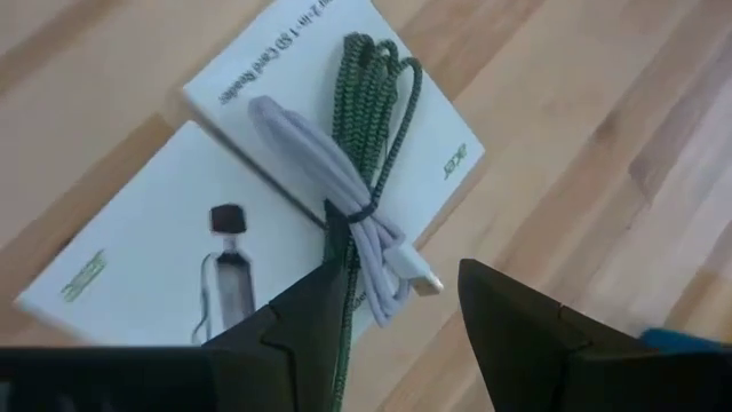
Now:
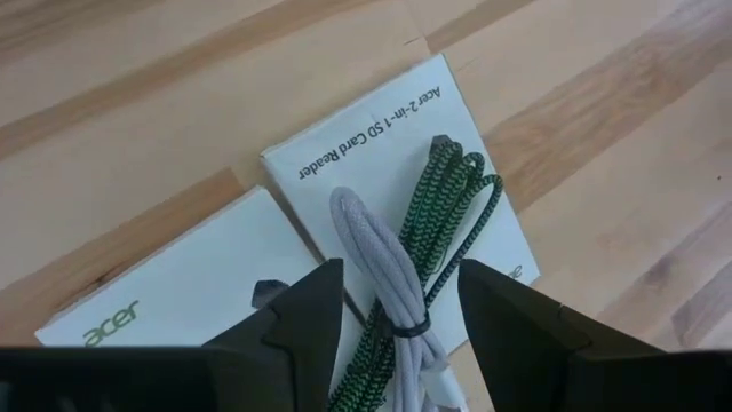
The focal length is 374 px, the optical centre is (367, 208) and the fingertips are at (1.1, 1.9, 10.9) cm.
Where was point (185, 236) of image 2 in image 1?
[129, 180]
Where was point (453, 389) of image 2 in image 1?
[414, 259]
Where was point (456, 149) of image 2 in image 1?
[366, 40]
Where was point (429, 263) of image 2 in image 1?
[366, 154]
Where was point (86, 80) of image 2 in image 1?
out of view
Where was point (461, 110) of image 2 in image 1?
[365, 5]
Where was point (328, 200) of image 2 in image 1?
[247, 112]
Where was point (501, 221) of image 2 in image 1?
[433, 105]
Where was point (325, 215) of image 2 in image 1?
[251, 129]
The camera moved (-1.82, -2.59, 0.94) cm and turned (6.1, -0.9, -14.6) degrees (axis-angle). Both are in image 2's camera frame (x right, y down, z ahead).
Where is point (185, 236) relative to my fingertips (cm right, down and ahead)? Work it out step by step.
Match in image 1: (129, 180)
Lens distortion: small
Without the rotation = (129, 180) rotated by (-6.1, 0.9, 14.6) degrees = (149, 162)
Shift in y = 162 − 236 = -74 px
Pixels from centre = 162 − 208 = -46 px
Depth = (focal length × move down − pixels from centre × move ahead) / shift = (374 × (-2.59) − (-46) × 0.94) / (-74) = (-968.66 − (-43.24)) / (-74) = -925.42 / (-74) = 12.5 cm
Right of the camera = (x − centre x) × depth / focal length = (185 − 367) × 12.5 / 374 = -6.1 cm
Down from the camera = (y − centre y) × depth / focal length = (236 − 208) × 12.5 / 374 = 0.9 cm
From the fingertips = (right, down, depth) − fingertips = (-6.1, 0.9, 12.5) − (1.1, 1.9, 10.9) = (-7.2, -1.0, 1.6) cm
If I closed now, would that point be between the fingertips? no
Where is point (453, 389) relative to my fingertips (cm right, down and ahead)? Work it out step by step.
Match in image 1: (414, 259)
Lens distortion: small
Without the rotation = (414, 259) rotated by (-6.1, 0.9, 14.6) degrees = (401, 311)
Shift in y = 311 − 389 = -78 px
Pixels from centre = 311 − 208 = 103 px
Depth = (focal length × move down − pixels from centre × move ahead) / shift = (374 × (-2.59) − 103 × 0.94) / (-78) = (-968.66 − 96.82) / (-78) = -1065.48 / (-78) = 13.7 cm
Right of the camera = (x − centre x) × depth / focal length = (453 − 367) × 13.7 / 374 = 3.2 cm
Down from the camera = (y − centre y) × depth / focal length = (389 − 208) × 13.7 / 374 = 6.6 cm
From the fingertips = (right, down, depth) − fingertips = (3.2, 6.6, 13.7) − (1.1, 1.9, 10.9) = (2.1, 4.7, 2.8) cm
If I closed now, would that point be between the fingertips? no
